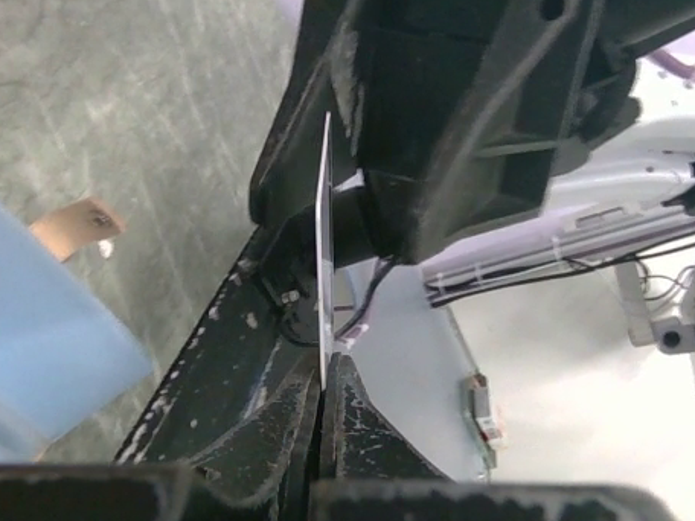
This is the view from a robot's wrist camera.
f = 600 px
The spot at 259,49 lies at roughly 22.7 in from the camera.
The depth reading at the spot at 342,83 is 6.7 in.
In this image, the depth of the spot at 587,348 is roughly 41.7 in.
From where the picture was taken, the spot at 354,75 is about 6.9 in away.
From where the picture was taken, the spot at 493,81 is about 6.5 in away.
